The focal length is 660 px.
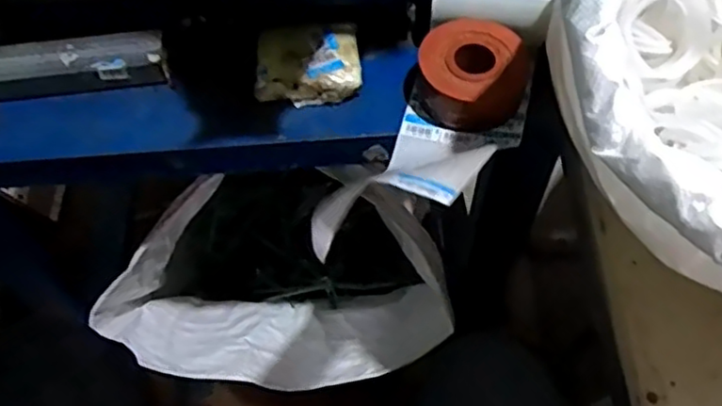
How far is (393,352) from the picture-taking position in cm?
88.3

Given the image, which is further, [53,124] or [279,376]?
[279,376]

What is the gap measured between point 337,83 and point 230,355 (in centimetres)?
42.3

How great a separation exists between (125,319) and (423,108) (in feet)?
1.606

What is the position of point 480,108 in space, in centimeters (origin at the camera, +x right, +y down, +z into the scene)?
(10.9, -8.6, 60.0)

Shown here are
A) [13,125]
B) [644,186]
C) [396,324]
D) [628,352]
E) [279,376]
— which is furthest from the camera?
[396,324]

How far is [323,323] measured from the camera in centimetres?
94.7

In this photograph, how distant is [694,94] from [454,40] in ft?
0.767

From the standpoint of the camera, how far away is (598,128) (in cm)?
39.2

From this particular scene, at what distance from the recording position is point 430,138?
0.607m

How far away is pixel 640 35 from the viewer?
0.423m

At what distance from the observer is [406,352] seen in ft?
2.865

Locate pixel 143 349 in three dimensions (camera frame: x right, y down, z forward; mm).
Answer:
(-270, 181, 830)

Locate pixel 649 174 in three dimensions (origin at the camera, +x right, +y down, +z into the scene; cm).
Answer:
(16.4, -1.6, 37.3)

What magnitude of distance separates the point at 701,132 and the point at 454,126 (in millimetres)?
241

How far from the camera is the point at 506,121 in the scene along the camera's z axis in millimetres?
613

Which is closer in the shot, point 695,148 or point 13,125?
point 695,148

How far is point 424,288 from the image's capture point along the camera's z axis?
3.283ft

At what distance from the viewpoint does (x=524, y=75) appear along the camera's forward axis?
2.041 ft

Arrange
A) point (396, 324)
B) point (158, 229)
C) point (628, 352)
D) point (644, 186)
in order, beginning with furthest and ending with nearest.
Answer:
point (396, 324) > point (158, 229) > point (628, 352) > point (644, 186)

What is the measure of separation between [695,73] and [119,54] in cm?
49.2

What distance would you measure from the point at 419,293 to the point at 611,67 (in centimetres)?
64.9

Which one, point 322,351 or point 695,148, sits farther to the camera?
point 322,351
